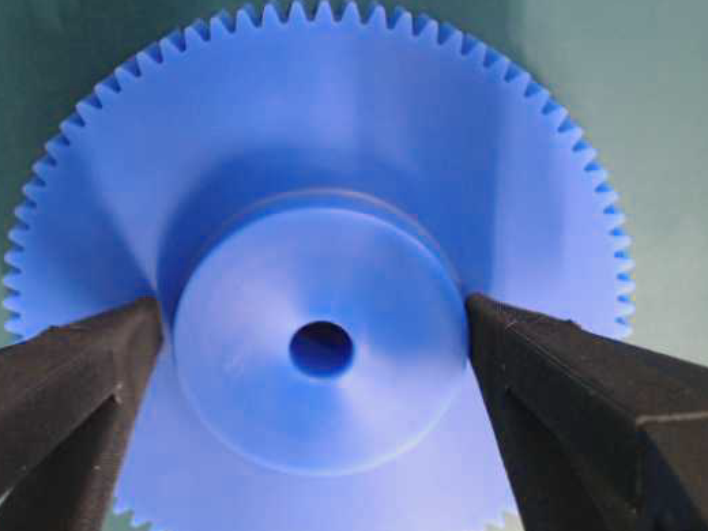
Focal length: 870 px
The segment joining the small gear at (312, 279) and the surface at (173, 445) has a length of 4.7 centimetres.
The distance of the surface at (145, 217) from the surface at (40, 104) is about 3.4 centimetres.
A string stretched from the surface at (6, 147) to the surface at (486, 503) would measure 12.4 centimetres.
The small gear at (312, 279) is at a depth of 15.9 centimetres.
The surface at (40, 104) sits 17.2 centimetres from the camera.
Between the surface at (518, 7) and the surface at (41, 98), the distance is 9.6 centimetres.
